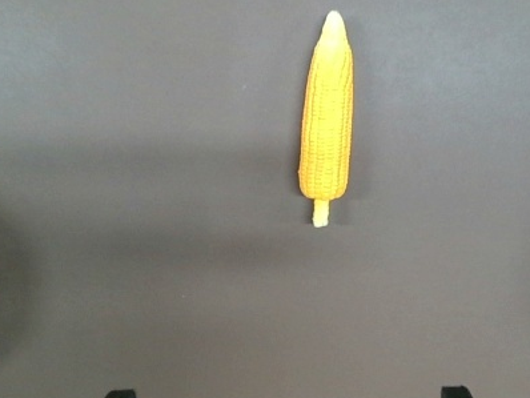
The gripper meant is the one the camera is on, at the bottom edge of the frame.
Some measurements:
To be level with the corn seen at <329, 119>, the gripper must still advance 13.4 inches.
Relative to my fingers, the corn seen at <329, 119> is on my right.
